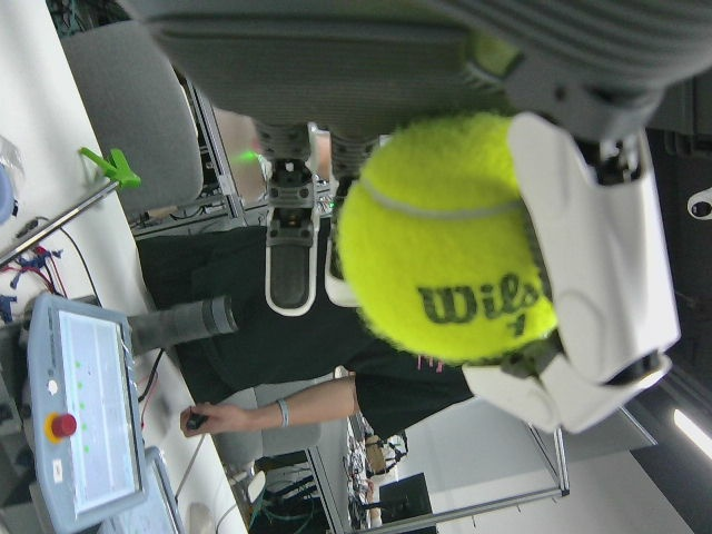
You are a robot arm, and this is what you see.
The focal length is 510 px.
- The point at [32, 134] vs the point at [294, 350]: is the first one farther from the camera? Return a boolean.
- false
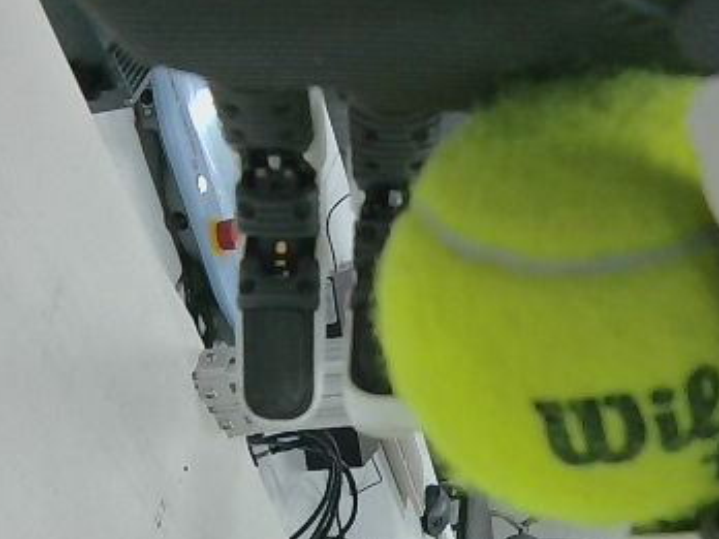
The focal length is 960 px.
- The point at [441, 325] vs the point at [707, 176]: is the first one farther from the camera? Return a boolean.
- true
